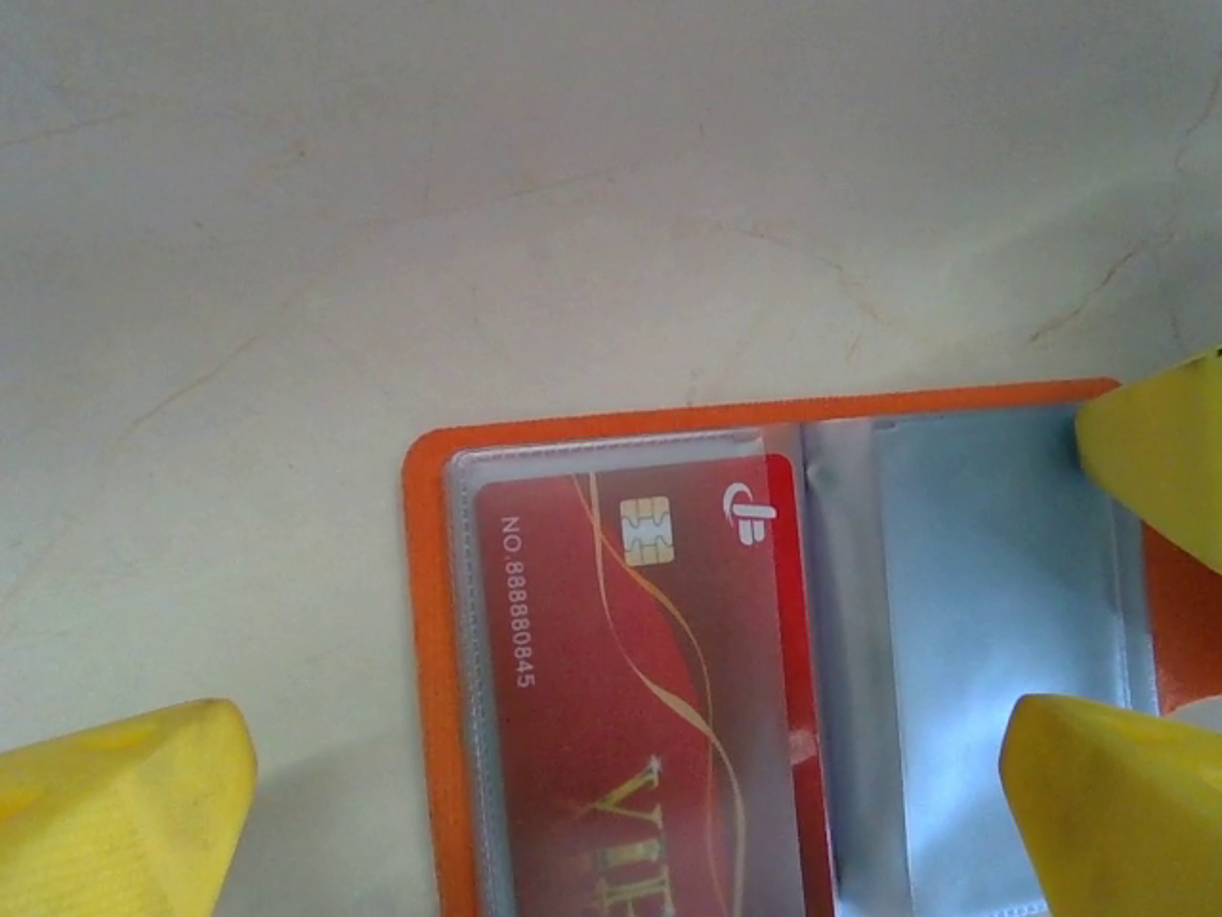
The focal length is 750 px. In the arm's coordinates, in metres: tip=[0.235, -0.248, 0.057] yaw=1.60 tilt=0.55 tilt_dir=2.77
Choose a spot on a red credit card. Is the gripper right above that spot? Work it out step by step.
Red credit card: at (629, 707)
Going straight down, the gripper lands at: (577, 675)
Error right in the picture ~ 0.009 m
Error up in the picture ~ -0.006 m
Picture right, in the arm's axes = (cos(yaw), sin(yaw)) = (cos(1.60), sin(1.60)) = (-0.029, 1.000)
Picture up, in the arm's axes = (-sin(yaw), cos(yaw)) = (-1.000, -0.029)
Move = error right * picture right + error up * picture up = 0.009 * (-0.029, 1.000) + (-0.006) * (-1.000, -0.029) = (0.006, 0.009) m
New position = tip + move = (0.235, -0.248) + (0.006, 0.009) = (0.241, -0.239) m
Distance to move = sqrt(0.006**2 + 0.009**2) = 0.011 m
Lined up (within 0.02 m)? 0.011 < 0.02, so yes
